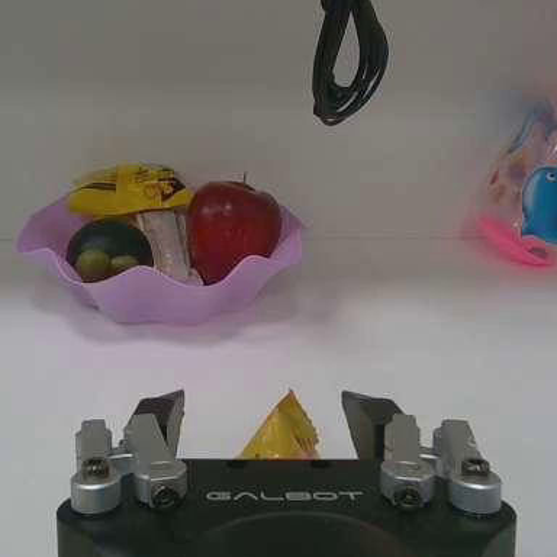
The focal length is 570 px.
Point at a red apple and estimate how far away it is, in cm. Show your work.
Position in the image: (231, 225)
Edge pixels: (188, 236), (282, 225)
Span in pixels = sqrt((282 - 188)^2 + (236 - 225)^2) = 95 px
Actual span ≈ 7.3 cm
Distance from the camera = focal length * actual span / span in pixels = 570 * 7.3 / 95 = 43.8 cm
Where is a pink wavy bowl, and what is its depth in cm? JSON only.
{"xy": [163, 285], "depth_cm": 36.4}
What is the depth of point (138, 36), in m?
0.48
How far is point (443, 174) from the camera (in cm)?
56.4
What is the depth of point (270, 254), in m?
0.44
